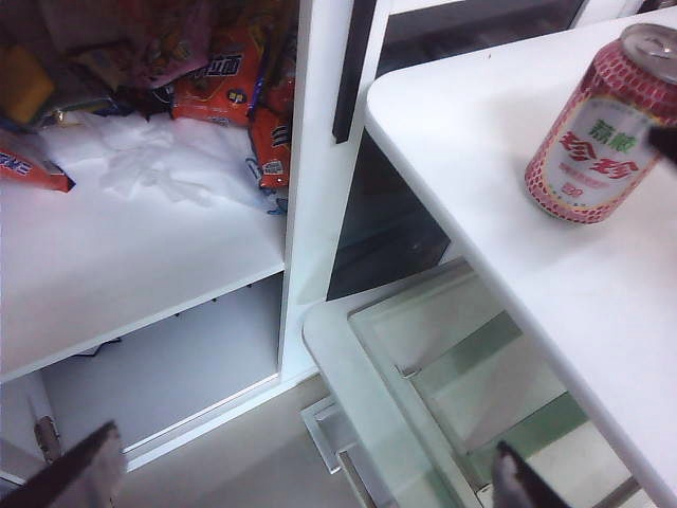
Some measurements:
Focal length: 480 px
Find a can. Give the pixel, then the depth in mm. [598, 139], 282 mm
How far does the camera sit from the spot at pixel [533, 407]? 651 mm
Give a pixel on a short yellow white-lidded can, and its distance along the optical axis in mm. not in the image
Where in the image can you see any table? [529, 287]
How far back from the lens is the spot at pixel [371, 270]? 769 mm
